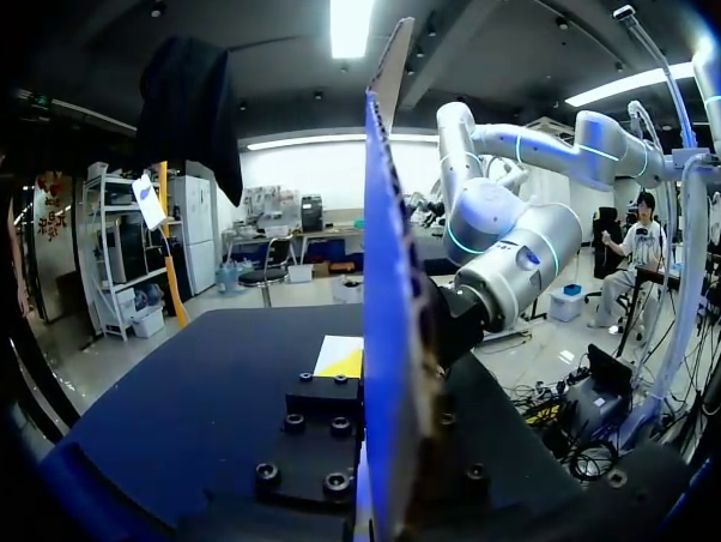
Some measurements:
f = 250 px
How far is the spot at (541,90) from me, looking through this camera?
8.6 feet.
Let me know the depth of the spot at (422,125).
13.5 feet.
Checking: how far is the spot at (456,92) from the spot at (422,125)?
3.2 feet.
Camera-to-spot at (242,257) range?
14.6 feet.
